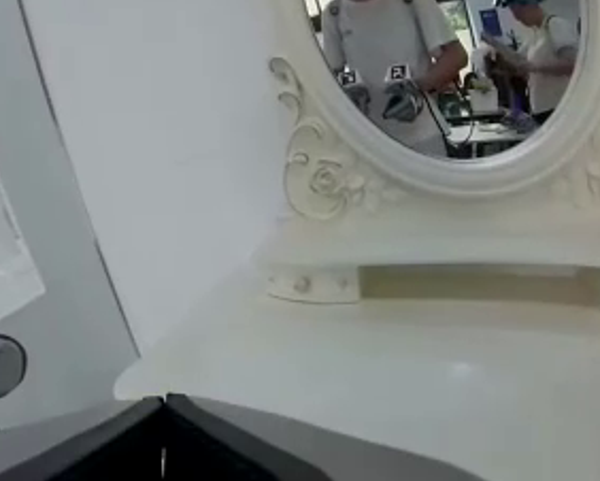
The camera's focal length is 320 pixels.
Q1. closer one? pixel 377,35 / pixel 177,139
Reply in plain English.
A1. Pixel 377,35 is closer.

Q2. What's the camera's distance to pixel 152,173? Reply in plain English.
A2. Close to 73.6cm.

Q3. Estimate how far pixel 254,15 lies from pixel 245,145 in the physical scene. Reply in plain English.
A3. 24.5cm

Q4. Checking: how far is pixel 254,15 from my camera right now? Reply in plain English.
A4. The camera is 51.1cm from pixel 254,15.

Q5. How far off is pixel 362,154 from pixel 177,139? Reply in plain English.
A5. Somewhere around 40.3cm.

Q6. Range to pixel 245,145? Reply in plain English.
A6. Close to 63.1cm.

